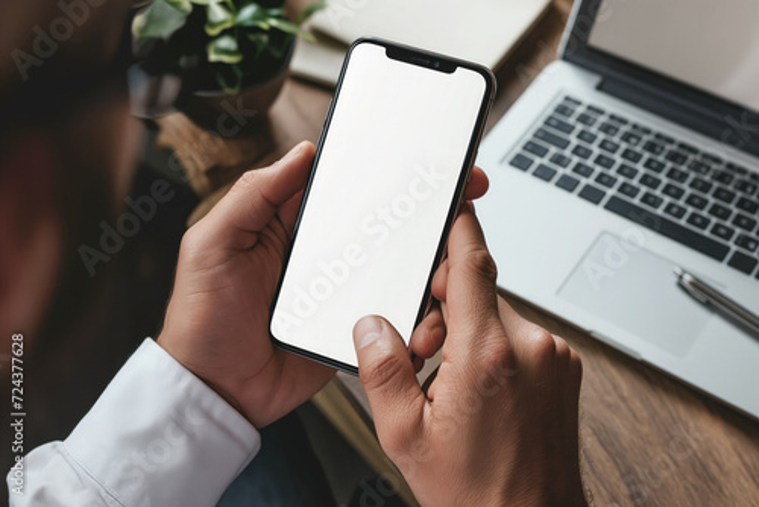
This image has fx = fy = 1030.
1. How far back from the lens is the laptop trackpad (inches)?
29.1
2. How far back from the lens is the laptop key @ (668, 228) (inches)?
30.5
3. Give me the longest visible dimension of the laptop trackpad. [inches]
3.9
4. The laptop key @ (668, 228) — real length (inches)?
3.8
